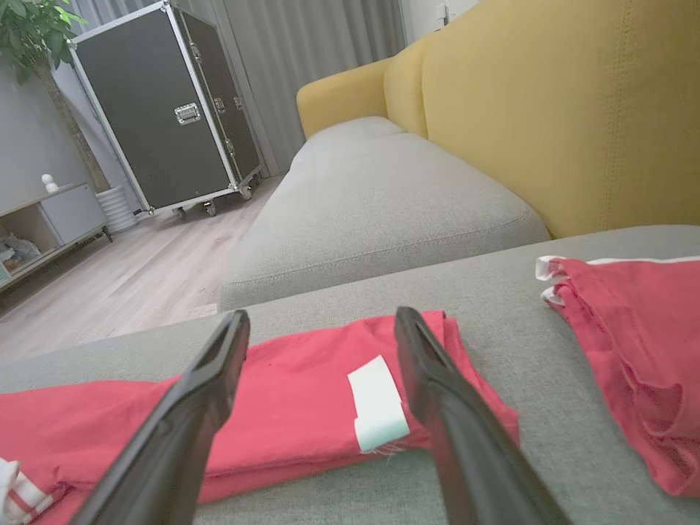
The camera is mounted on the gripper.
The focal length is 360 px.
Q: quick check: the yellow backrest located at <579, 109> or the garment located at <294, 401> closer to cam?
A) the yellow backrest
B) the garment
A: B
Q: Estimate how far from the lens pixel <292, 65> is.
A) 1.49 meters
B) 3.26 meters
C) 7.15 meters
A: B
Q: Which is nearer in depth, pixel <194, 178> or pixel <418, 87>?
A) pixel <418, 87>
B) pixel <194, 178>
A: A
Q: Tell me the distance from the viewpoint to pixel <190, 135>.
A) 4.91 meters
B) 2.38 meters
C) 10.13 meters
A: B
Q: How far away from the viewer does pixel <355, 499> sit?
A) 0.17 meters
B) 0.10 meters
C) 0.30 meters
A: A
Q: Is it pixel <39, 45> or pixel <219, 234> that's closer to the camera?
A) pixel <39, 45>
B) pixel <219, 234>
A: B
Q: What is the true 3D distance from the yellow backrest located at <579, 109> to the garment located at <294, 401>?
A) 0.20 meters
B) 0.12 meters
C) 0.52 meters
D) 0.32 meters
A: C
